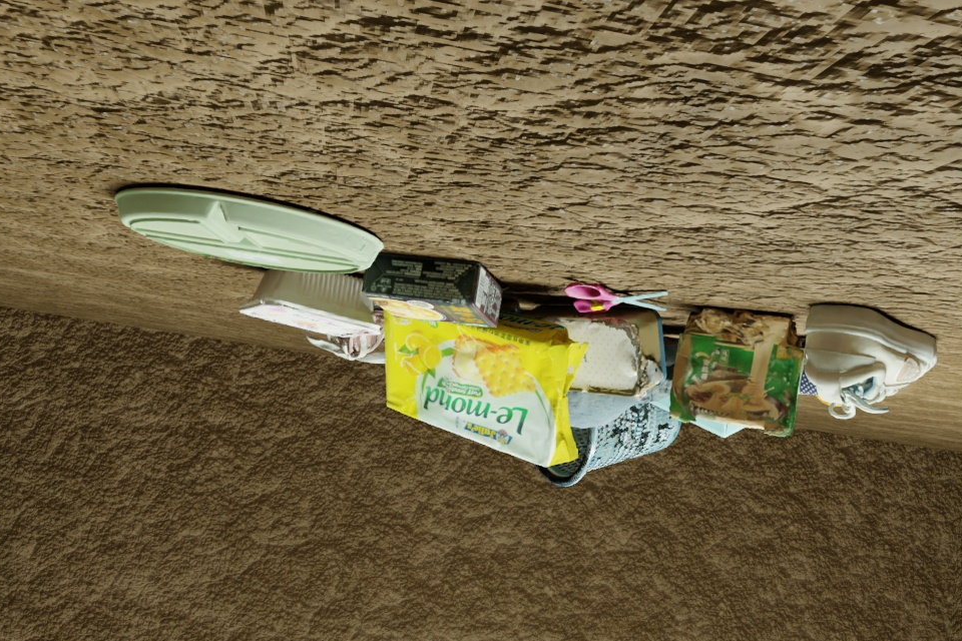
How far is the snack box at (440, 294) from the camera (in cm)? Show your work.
Opposite edges: (363, 280), (502, 296)
True size ~ 13.8 cm
Size in pixels = sqrt((502 - 363)**2 + (296 - 280)**2) = 140 px
Focal length ~ 920 px
Depth = focal length * true size / size in pixels = 920 * 13.8 / 140 = 90.7 cm
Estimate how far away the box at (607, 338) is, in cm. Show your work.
Opposite edges: (525, 314), (660, 319)
True size ~ 14.7 cm
Size in pixels = sqrt((660 - 525)**2 + (319 - 314)**2) = 135 px
Depth = focal length * true size / size in pixels = 920 * 14.7 / 135 = 100.2 cm
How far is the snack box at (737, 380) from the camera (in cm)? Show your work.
Opposite edges: (675, 359), (800, 378)
True size ~ 12.8 cm
Size in pixels = sqrt((800 - 675)**2 + (378 - 359)**2) = 126 px
Depth = focal length * true size / size in pixels = 920 * 12.8 / 126 = 93.5 cm
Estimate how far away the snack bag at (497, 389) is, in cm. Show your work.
Opposite edges: (386, 349), (586, 349)
True size ~ 21.9 cm
Size in pixels = 586 - 386 = 200 px
Depth = focal length * true size / size in pixels = 920 * 21.9 / 200 = 100.7 cm
